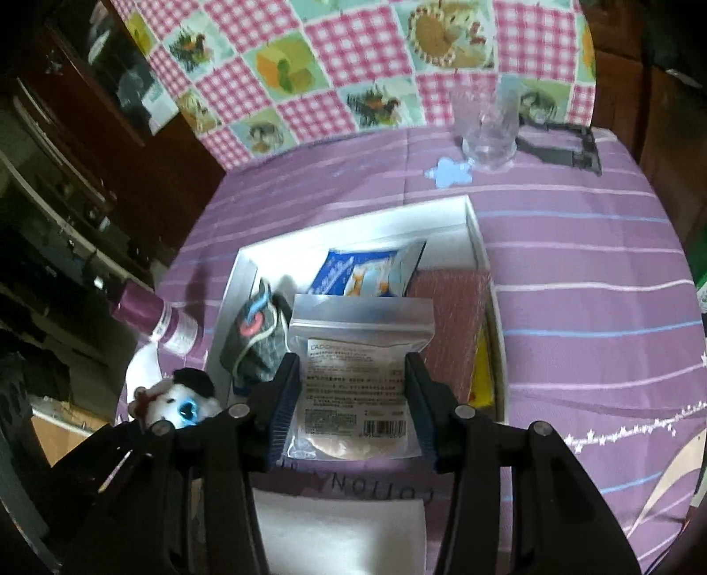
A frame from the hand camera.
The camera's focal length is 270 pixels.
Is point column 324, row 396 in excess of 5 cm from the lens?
yep
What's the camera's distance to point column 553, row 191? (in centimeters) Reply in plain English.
Point column 553, row 191 sits 22.6 cm from the camera.
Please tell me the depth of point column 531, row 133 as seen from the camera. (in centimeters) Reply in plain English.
The estimated depth of point column 531, row 133 from the camera is 28.0 cm.
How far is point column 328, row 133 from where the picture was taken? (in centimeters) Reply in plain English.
The z-distance from the camera to point column 328, row 133 is 44.2 cm.
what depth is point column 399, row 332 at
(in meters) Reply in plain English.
The camera sees point column 399, row 332 at a depth of 0.126 m.
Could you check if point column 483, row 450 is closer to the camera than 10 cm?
yep
